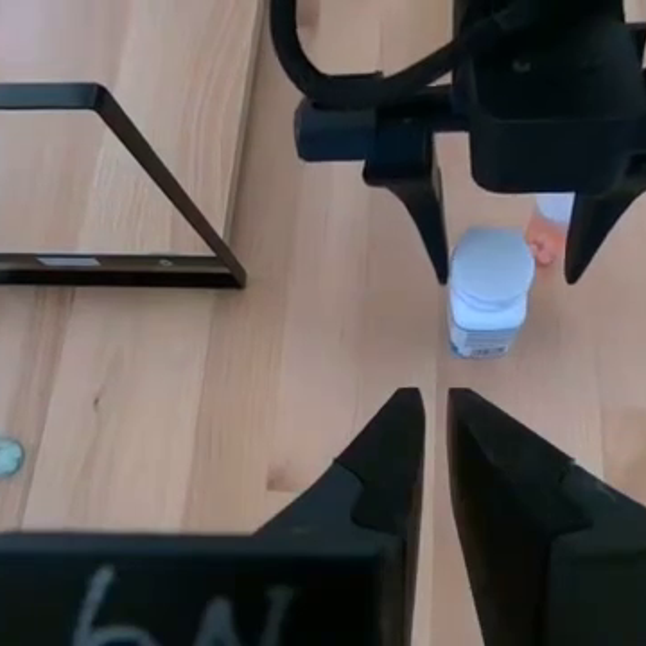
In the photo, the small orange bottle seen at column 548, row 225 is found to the right of the gripper.
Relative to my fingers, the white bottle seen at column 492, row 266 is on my right.
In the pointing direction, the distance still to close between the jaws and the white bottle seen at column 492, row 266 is 170 millimeters.
